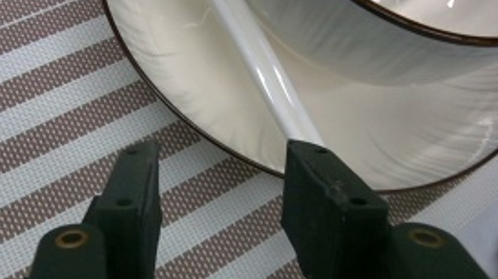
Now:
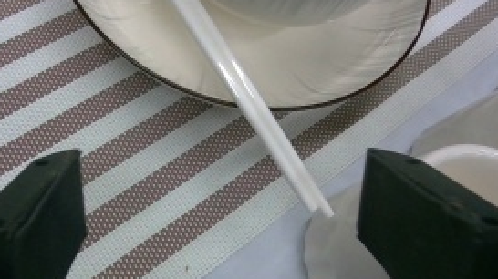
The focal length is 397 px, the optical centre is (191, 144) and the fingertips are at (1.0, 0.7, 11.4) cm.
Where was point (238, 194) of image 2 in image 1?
out of view
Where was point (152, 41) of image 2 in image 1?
[203, 85]
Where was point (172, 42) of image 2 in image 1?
[227, 89]
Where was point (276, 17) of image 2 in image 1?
[353, 71]
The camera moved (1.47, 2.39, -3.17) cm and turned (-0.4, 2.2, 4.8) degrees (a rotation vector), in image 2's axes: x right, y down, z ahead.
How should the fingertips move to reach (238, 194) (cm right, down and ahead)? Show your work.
In image 1: out of view, so can't triangulate
Depth by eye ≈ 17.9 cm
Right of the camera = (x − centre x) × depth / focal length = (238 − 191) × 17.9 / 397 = 2.1 cm
Down from the camera = (y − centre y) × depth / focal length = (194 − 144) × 17.9 / 397 = 2.3 cm
From the fingertips = (right, down, depth) − fingertips = (2.1, 2.3, 17.9) − (1.0, 0.7, 11.4) = (1.1, 1.6, 6.5) cm
Between the fingers? no
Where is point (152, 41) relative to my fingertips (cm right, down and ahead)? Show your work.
In image 1: (203, 85)
Lens distortion: small
With the camera's turn undone = (203, 85) rotated by (0.4, -2.2, -4.8) degrees = (183, 82)
Disparity in y = 82 − 41 = 41 px
Pixels from centre = 82 − 144 = -62 px
Depth = (focal length × move down − pixels from centre × move ahead) / disparity = (397 × 2.39 − (-62) × (-3.17)) / 41 = (948.83 − 196.54) / 41 = 752.29 / 41 = 18.3 cm
Right of the camera = (x − centre x) × depth / focal length = (152 − 191) × 18.3 / 397 = -1.8 cm
Down from the camera = (y − centre y) × depth / focal length = (41 − 144) × 18.3 / 397 = -4.7 cm
From the fingertips = (right, down, depth) − fingertips = (-1.8, -4.7, 18.3) − (1.0, 0.7, 11.4) = (-2.8, -5.4, 6.9) cm
Between the fingers? no
